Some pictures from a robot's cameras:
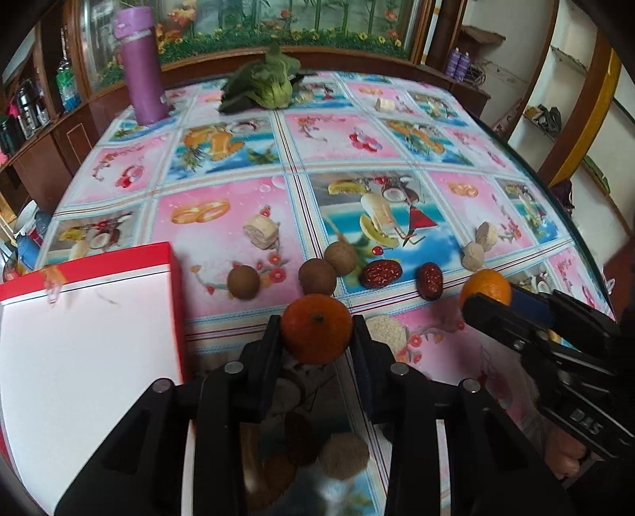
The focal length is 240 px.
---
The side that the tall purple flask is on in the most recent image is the left.
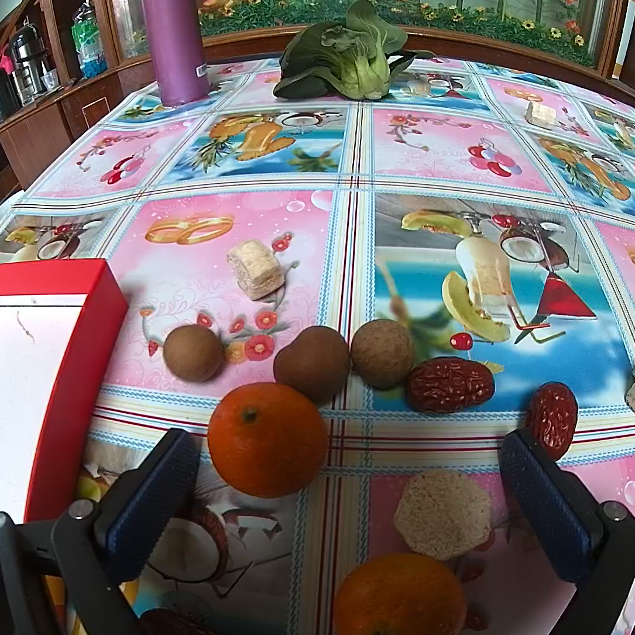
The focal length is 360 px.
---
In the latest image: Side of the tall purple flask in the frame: left.
